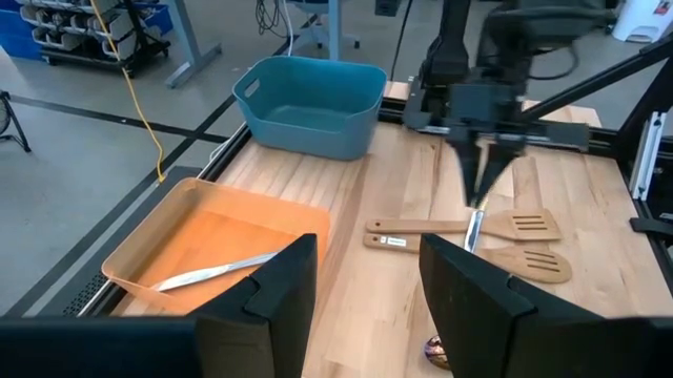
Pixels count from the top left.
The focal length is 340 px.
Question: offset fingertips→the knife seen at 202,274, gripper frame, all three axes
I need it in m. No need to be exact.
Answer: left 0.21m, down 0.22m and forward 0.32m

